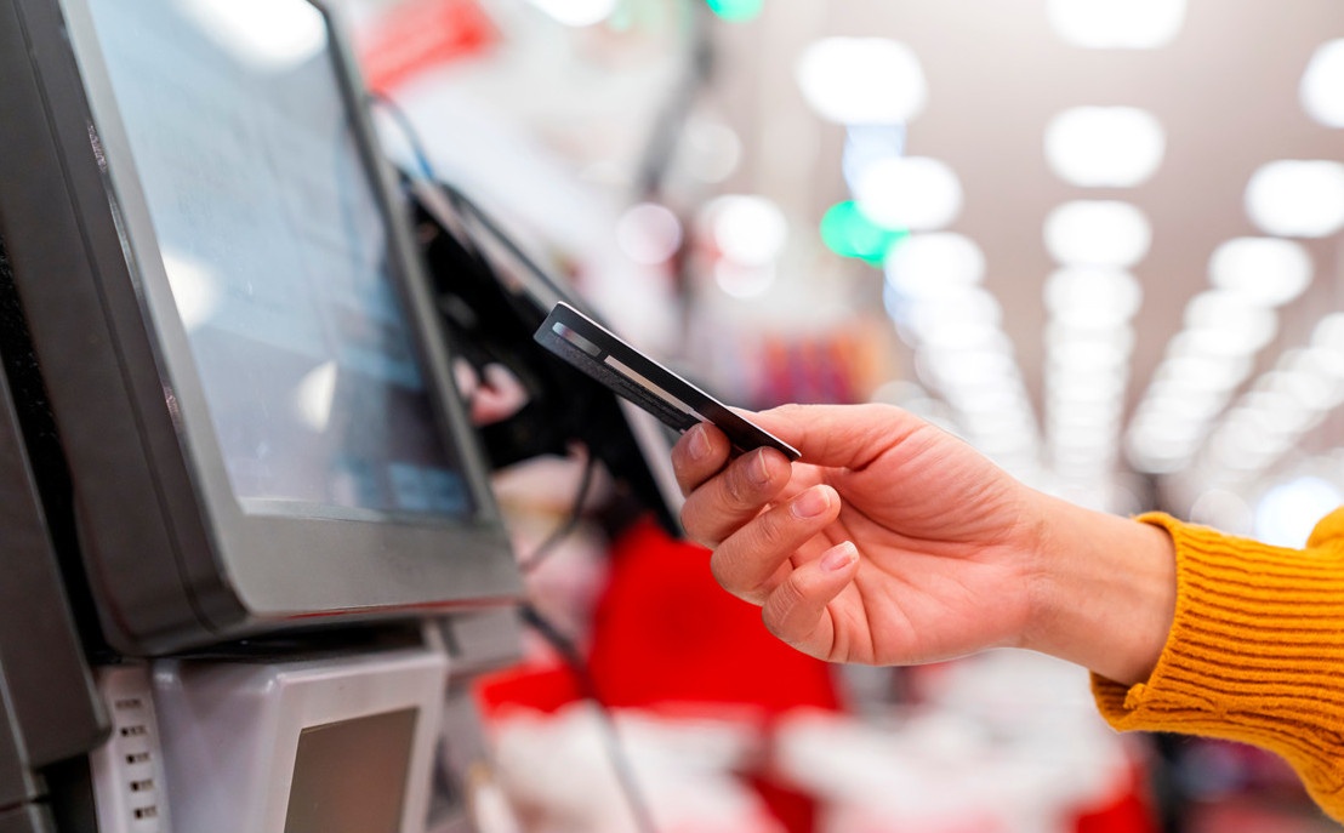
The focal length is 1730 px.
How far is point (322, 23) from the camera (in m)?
0.600
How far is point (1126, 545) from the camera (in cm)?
60.5
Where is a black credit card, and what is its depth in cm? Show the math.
Position in the image: (645, 380)
Edge pixels: (544, 323), (796, 457)
Span in pixels = √((796 − 544)² + (457 − 323)²) = 285 px
Physical span ≈ 7.6 cm
Depth = focal length × physical span ÷ span in pixels = 1730 × 7.6 ÷ 285 = 46.1 cm
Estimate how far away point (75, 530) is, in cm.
44.5
